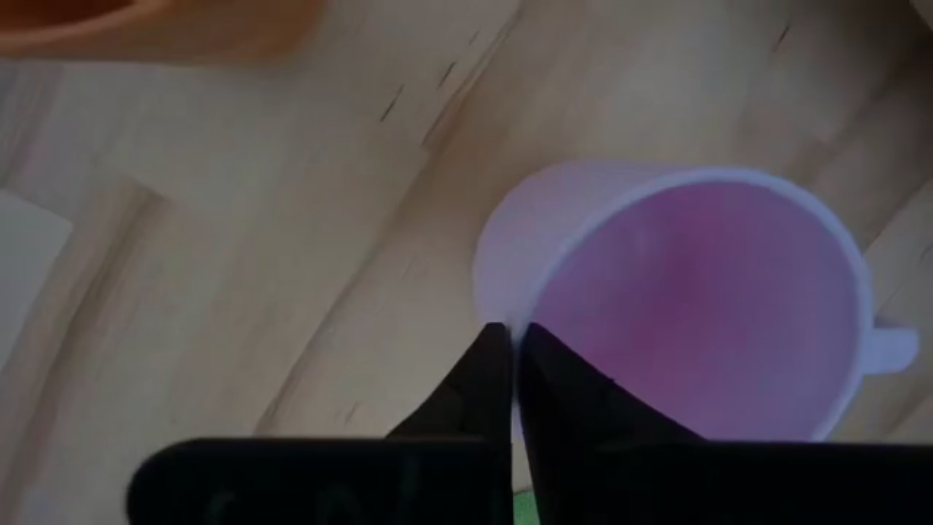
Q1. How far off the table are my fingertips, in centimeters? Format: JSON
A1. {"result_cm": 8.6}

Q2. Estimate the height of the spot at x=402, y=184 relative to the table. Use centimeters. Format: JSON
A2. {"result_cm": 0.0}

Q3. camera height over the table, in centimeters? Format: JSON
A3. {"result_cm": 18.3}

